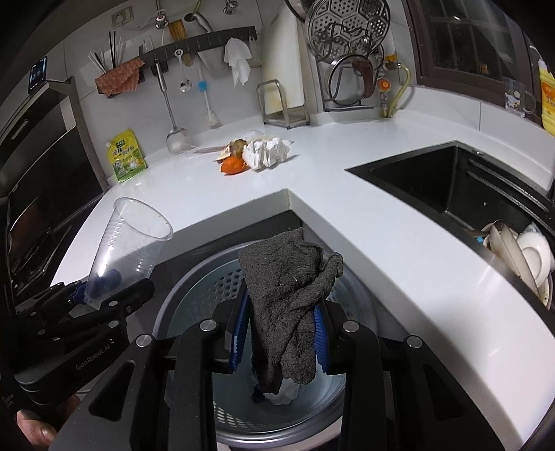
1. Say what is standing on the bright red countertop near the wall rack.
The countertop is white, not red, and a white cutting board stands in a holder near the rack.
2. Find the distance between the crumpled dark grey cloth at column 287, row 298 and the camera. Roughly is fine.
10 cm
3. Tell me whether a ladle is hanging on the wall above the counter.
Yes, a ladle is hanging from the rail on the wall.
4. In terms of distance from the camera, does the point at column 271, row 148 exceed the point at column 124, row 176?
nope
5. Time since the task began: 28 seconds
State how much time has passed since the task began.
28 seconds
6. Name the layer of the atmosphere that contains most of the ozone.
The stratosphere
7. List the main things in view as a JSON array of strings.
["dark crumpled cloth", "clear plastic cup", "white countertop", "black sink", "hanging utensils", "white cutting board", "yellow packet", "washing machine drum", "robot grippers", "window"]
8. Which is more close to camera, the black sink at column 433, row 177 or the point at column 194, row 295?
the point at column 194, row 295
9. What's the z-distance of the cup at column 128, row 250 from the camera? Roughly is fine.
14 cm
